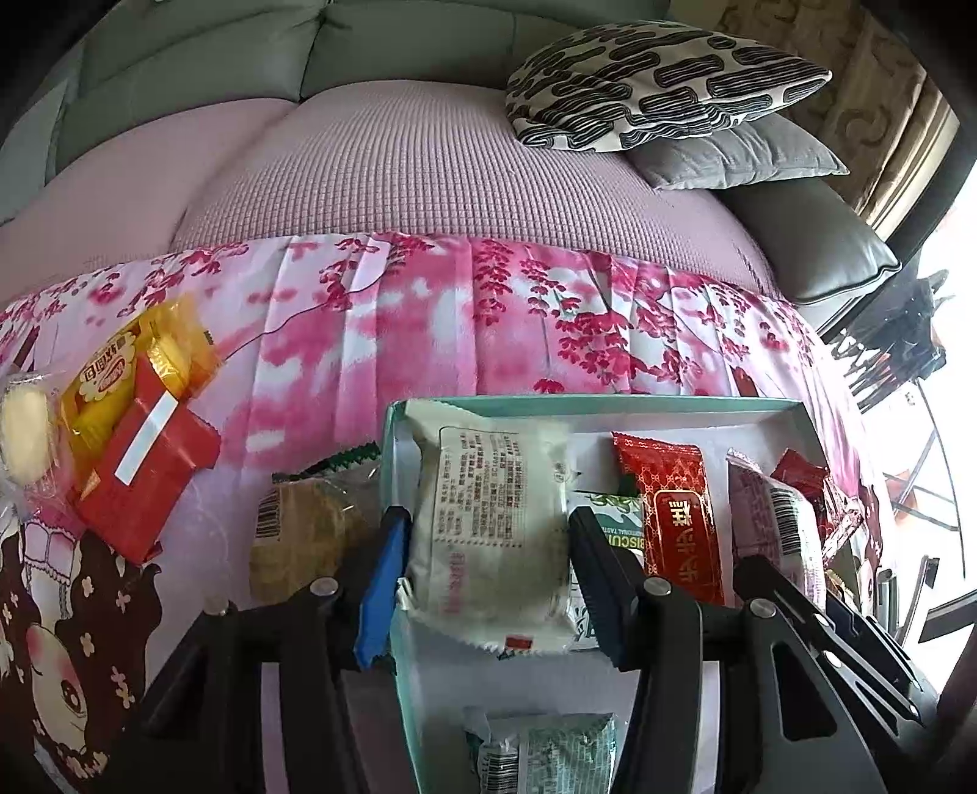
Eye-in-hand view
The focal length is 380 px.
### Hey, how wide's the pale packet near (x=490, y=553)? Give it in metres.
0.046

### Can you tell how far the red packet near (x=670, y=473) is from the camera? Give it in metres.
0.178

